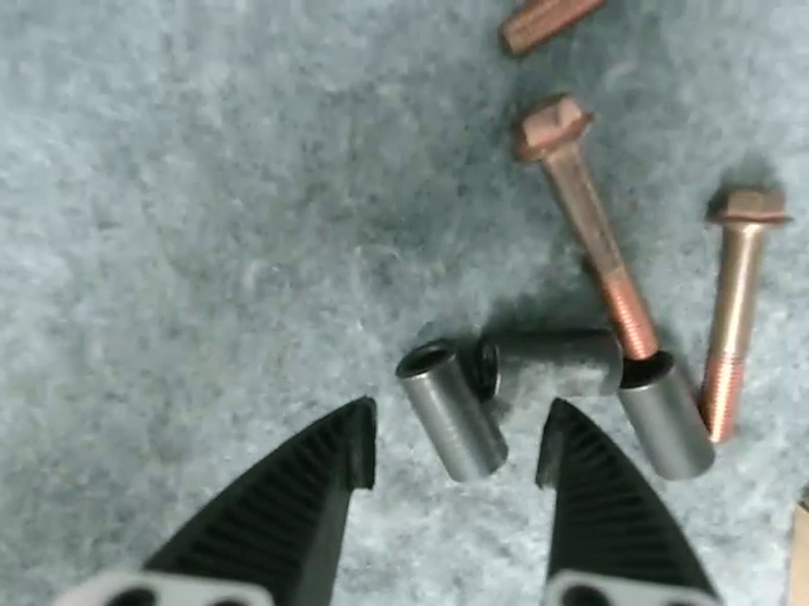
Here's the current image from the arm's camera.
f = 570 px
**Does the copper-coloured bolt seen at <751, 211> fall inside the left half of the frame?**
No

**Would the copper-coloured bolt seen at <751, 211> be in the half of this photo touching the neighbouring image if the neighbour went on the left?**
No

